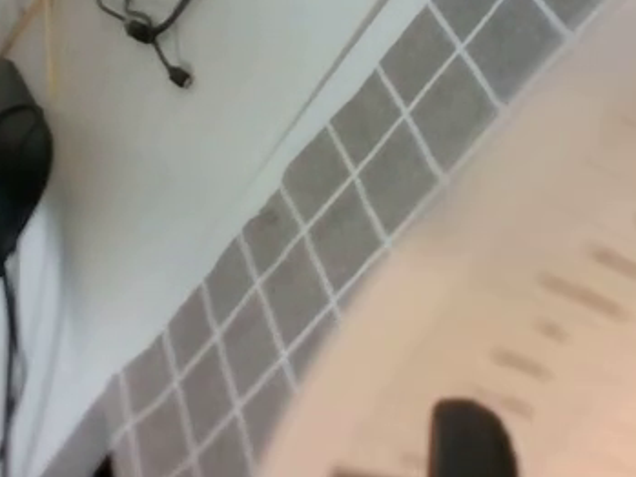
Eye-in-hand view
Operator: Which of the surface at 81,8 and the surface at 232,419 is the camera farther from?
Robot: I'd go with the surface at 81,8.
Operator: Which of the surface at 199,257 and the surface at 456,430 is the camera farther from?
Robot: I'd go with the surface at 199,257.
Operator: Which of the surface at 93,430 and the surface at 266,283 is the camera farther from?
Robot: I'd go with the surface at 93,430.
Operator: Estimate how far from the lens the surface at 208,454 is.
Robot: The surface at 208,454 sits about 564 mm away.
